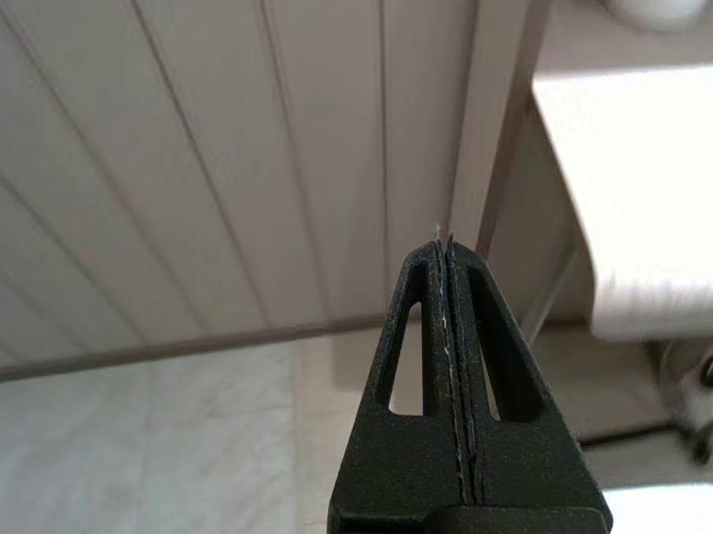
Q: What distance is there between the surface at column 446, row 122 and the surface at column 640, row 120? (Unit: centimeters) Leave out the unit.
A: 35.7
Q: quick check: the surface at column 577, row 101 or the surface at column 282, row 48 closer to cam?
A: surface at column 577, row 101
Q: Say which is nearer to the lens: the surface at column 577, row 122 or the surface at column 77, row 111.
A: surface at column 577, row 122
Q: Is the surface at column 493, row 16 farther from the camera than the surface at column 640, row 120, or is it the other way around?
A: surface at column 493, row 16
